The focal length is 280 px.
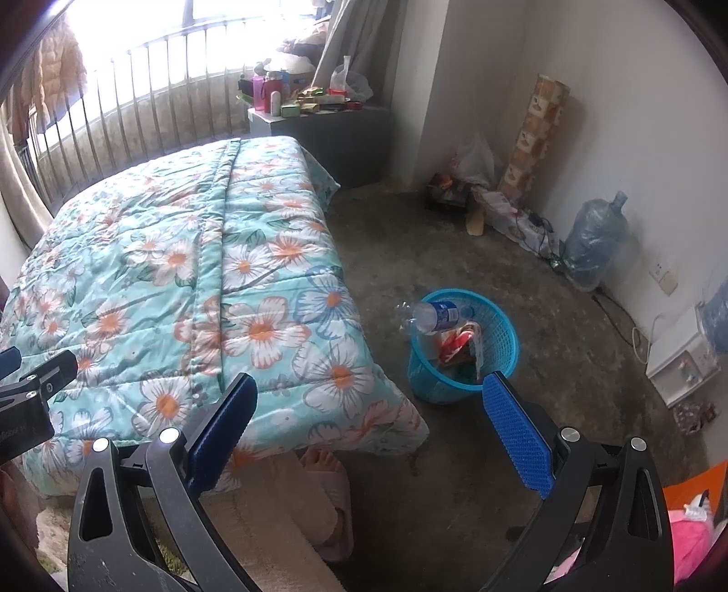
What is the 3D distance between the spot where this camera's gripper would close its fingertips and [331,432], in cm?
8.4

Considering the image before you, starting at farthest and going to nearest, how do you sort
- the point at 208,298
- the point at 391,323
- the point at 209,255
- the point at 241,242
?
1. the point at 391,323
2. the point at 241,242
3. the point at 209,255
4. the point at 208,298

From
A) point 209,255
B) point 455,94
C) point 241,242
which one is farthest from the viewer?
point 455,94

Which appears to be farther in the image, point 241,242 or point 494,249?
point 494,249

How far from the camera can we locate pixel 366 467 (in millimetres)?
574

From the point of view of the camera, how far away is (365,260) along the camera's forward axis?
979 millimetres

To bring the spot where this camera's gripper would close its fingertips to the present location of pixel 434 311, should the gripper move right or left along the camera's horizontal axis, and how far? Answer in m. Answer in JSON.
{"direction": "right", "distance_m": 0.125}

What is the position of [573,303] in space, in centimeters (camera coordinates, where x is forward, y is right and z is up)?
(97.8, 86.5, -1.5)

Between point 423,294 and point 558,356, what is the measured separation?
0.533 m

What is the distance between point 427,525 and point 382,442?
39.6cm

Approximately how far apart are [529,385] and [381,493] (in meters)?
0.531

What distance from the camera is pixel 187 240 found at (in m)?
0.253

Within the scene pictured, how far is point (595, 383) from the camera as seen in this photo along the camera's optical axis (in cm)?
74.3

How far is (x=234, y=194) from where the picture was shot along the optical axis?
13.30 inches

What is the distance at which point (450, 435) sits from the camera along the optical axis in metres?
0.638

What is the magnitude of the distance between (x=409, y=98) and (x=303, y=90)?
1.630 feet

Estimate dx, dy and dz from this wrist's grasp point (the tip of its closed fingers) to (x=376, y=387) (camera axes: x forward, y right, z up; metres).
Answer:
(0.085, 0.002, -0.033)

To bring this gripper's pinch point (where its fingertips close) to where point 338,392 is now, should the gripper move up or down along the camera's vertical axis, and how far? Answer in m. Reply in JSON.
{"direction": "down", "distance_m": 0.030}

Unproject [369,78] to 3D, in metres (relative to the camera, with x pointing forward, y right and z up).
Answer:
(1.092, -0.012, 1.121)

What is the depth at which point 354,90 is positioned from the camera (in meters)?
1.033

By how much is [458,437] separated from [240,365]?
62.7 centimetres

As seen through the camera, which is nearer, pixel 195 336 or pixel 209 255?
pixel 195 336

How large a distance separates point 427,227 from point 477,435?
836mm

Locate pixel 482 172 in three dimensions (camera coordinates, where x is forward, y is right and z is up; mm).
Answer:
(1262, 573, 659)

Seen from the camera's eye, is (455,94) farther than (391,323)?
Yes

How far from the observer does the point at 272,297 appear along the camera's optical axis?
235 mm

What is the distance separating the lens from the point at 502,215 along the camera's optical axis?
1.138 m
